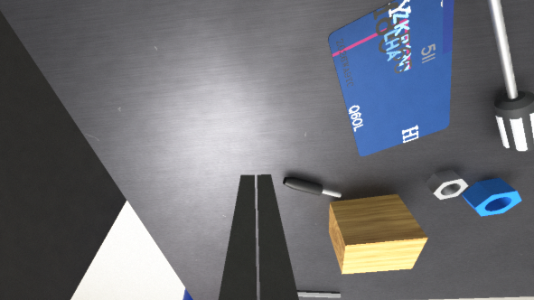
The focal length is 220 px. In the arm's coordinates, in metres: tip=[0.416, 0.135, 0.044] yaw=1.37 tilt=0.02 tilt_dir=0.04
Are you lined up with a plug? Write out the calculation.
Plug: pixel (308, 186)
Where the gripper would land: (254, 126)
Error right in the image ≈ 0.038 m
Error up in the image ≈ -0.048 m
Image right, in the arm's axes = (cos(yaw), sin(yaw)) = (cos(1.37), sin(1.37)) = (0.199, 0.980)
Image up, in the arm's axes = (-sin(yaw), cos(yaw)) = (-0.980, 0.199)
Move = error right × image right + error up × image up = 0.038 × (0.199, 0.980) + (-0.048) × (-0.980, 0.199) = (0.055, 0.028) m
New position = tip + move = (0.416, 0.135) + (0.055, 0.028) = (0.471, 0.163) m
Length of the move = √(0.055² + 0.028²) = 0.062 m
Lined up (within 0.02 m)? 0.062 ≥ 0.02, so no
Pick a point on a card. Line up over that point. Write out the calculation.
Card: pixel (397, 69)
Where the gripper would land: (254, 126)
Error right in the image ≈ 0.076 m
Error up in the image ≈ 0.033 m
Image right, in the arm's axes = (cos(yaw), sin(yaw)) = (cos(1.37), sin(1.37)) = (0.199, 0.980)
Image up, in the arm's axes = (-sin(yaw), cos(yaw)) = (-0.980, 0.199)
Move = error right × image right + error up × image up = 0.076 × (0.199, 0.980) + 0.033 × (-0.980, 0.199) = (-0.017, 0.081) m
New position = tip + move = (0.416, 0.135) + (-0.017, 0.081) = (0.399, 0.216) m
Length of the move = √((-0.017)² + 0.081²) = 0.083 m
Lined up already (within 0.02 m)? 0.083 ≥ 0.02, so no
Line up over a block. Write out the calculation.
Block: pixel (374, 234)
Where the gripper would land: (254, 126)
Error right in the image ≈ 0.082 m
Error up in the image ≈ -0.072 m
Image right, in the arm's axes = (cos(yaw), sin(yaw)) = (cos(1.37), sin(1.37)) = (0.199, 0.980)
Image up, in the arm's axes = (-sin(yaw), cos(yaw)) = (-0.980, 0.199)
Move = error right × image right + error up × image up = 0.082 × (0.199, 0.980) + (-0.072) × (-0.980, 0.199) = (0.087, 0.066) m
New position = tip + move = (0.416, 0.135) + (0.087, 0.066) = (0.503, 0.201) m
Length of the move = √(0.087² + 0.066²) = 0.109 m
Lined up already (within 0.02 m)? 0.109 ≥ 0.02, so no
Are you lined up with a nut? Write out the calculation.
Nut: pixel (445, 180)
Where the gripper would land: (254, 126)
Error right in the image ≈ 0.133 m
Error up in the image ≈ -0.043 m
Image right, in the arm's axes = (cos(yaw), sin(yaw)) = (cos(1.37), sin(1.37)) = (0.199, 0.980)
Image up, in the arm's axes = (-sin(yaw), cos(yaw)) = (-0.980, 0.199)
Move = error right × image right + error up × image up = 0.133 × (0.199, 0.980) + (-0.043) × (-0.980, 0.199) = (0.069, 0.122) m
New position = tip + move = (0.416, 0.135) + (0.069, 0.122) = (0.485, 0.257) m
Length of the move = √(0.069² + 0.122²) = 0.140 m
Lined up (within 0.02 m)? 0.140 ≥ 0.02, so no
